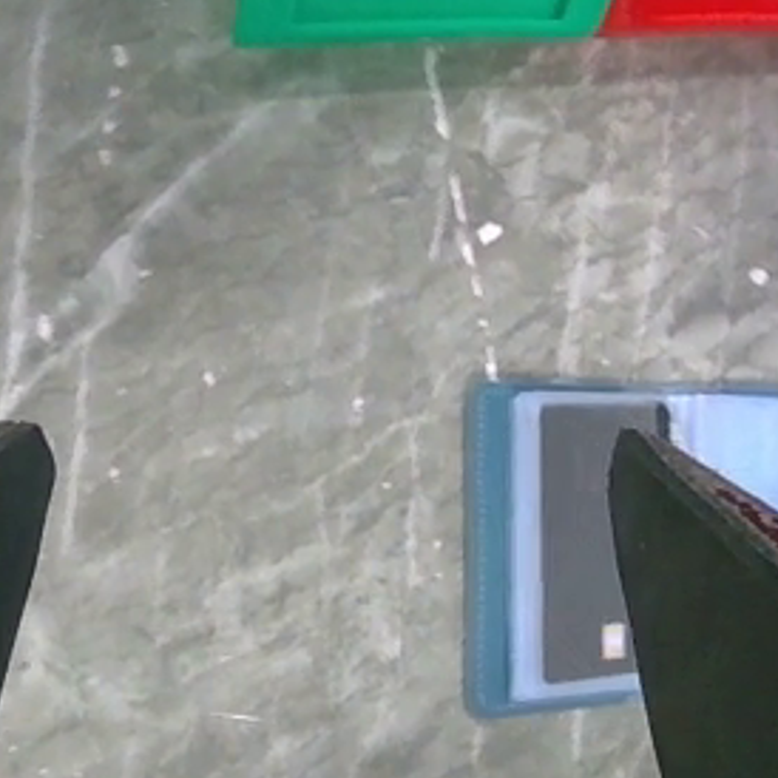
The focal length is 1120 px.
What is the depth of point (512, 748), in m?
0.350
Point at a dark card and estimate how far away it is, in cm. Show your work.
Location: (583, 594)
Opposite edges: (603, 404), (603, 677)
Span in the image = 677 − 404 = 273 px
Real span ≈ 8.6 cm
Depth = focal length × real span ÷ span in the image = 1120 × 8.6 ÷ 273 = 35.3 cm
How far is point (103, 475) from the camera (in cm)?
31.1
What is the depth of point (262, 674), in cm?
32.2
